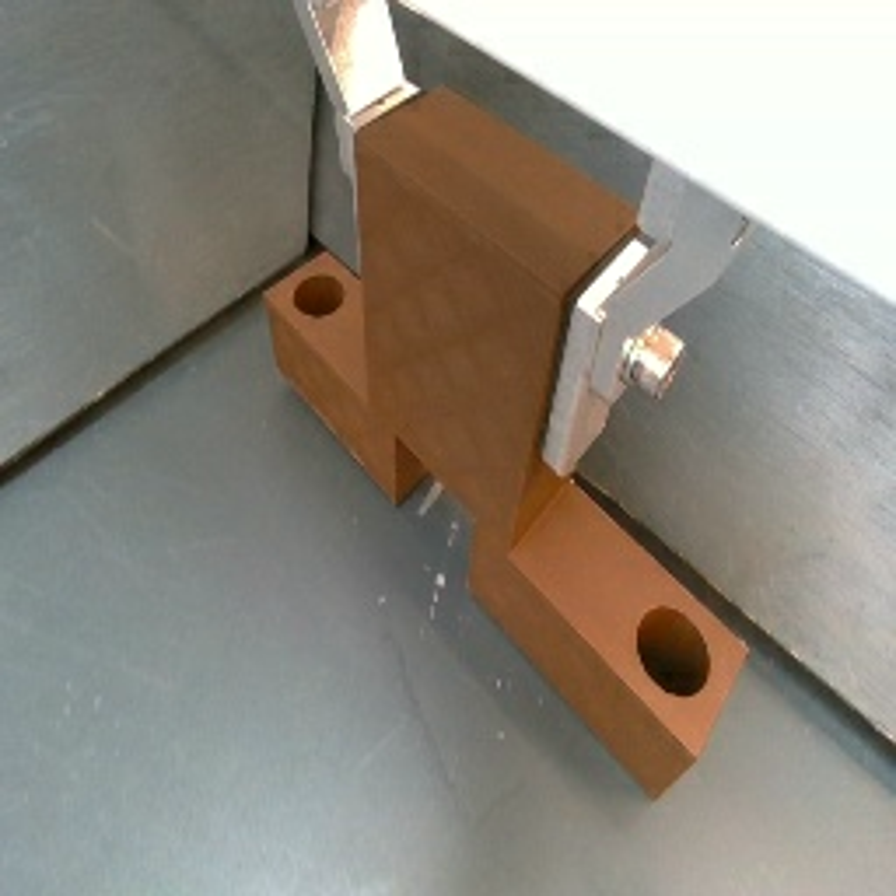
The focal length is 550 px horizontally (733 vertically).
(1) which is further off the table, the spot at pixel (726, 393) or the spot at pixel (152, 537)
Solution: the spot at pixel (726, 393)
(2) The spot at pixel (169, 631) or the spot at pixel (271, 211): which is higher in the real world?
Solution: the spot at pixel (271, 211)
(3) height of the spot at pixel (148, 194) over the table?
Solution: ~4.1 cm
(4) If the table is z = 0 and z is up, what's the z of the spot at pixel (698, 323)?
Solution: ~4.8 cm
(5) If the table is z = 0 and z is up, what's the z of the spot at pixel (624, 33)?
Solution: ~13.9 cm
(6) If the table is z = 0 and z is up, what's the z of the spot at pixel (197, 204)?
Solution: ~3.3 cm
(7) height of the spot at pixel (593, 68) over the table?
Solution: ~13.5 cm
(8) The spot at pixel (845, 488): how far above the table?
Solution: ~3.9 cm
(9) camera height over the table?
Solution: ~16.5 cm
